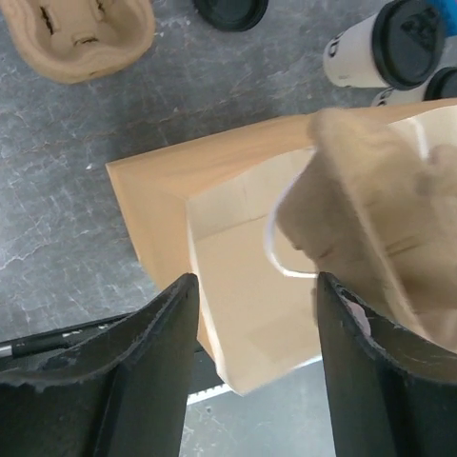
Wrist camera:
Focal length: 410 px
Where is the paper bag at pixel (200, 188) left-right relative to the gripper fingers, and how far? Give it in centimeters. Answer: left 2.6
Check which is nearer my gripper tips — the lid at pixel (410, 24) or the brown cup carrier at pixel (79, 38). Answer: brown cup carrier
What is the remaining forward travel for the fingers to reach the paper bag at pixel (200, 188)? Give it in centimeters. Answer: 5.5
